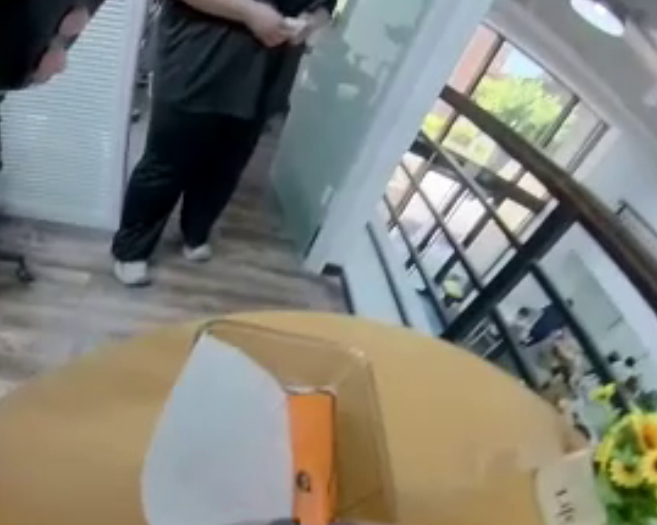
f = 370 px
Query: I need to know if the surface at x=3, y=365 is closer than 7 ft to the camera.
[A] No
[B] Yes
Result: B
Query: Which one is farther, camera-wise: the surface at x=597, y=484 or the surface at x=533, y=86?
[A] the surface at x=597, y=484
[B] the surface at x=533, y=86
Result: B
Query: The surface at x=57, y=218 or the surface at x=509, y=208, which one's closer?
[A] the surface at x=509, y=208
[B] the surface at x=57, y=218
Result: B
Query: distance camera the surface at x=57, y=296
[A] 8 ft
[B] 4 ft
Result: B
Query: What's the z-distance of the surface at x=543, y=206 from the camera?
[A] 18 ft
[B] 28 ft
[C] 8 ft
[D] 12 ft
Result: A
